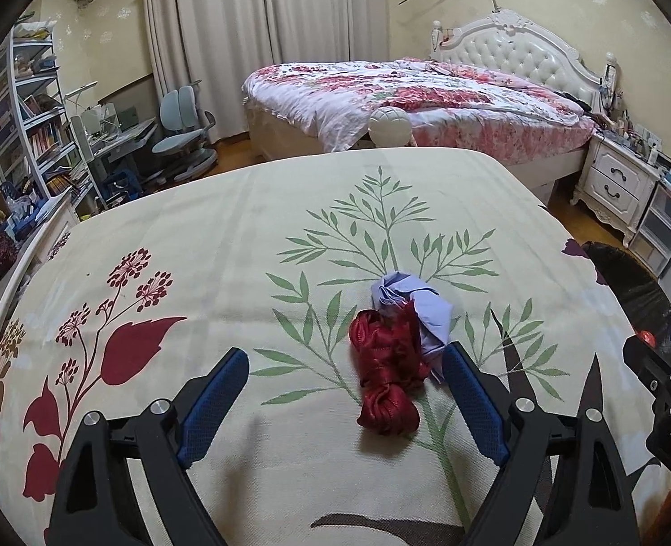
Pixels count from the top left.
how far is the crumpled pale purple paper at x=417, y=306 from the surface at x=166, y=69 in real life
around 113.7 in
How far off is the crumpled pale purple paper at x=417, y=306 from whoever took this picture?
around 5.4 in
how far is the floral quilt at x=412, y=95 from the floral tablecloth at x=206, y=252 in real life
around 25.1 in
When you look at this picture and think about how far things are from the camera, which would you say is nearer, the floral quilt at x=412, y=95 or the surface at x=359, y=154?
the surface at x=359, y=154
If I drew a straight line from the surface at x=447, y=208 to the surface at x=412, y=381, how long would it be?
around 6.8 in
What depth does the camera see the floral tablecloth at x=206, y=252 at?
around 8.6 in
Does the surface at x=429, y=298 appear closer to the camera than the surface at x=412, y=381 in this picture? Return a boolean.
false
